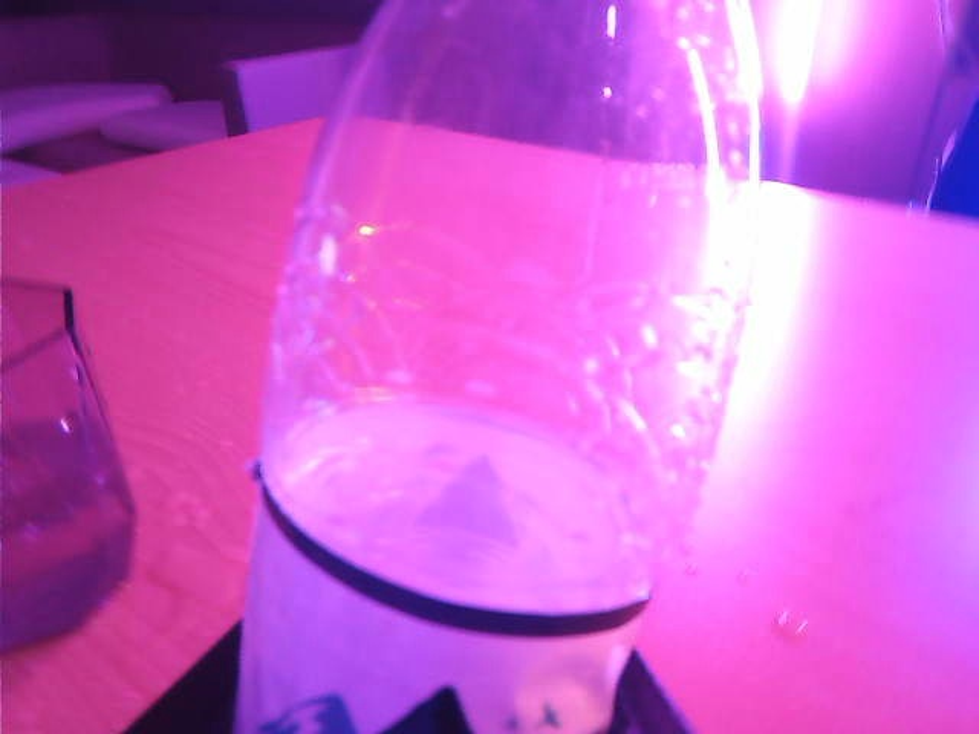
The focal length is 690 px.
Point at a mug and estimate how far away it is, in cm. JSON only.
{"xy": [46, 474], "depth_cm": 20.3}
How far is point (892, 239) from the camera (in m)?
0.55
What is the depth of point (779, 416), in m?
0.34
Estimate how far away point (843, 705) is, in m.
0.21
